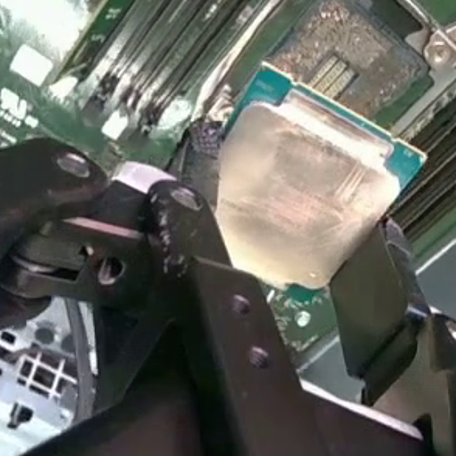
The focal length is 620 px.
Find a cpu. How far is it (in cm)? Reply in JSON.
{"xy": [306, 183], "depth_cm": 14.3}
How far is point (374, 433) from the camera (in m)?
0.087
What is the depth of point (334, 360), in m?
0.306
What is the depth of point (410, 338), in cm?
11.9
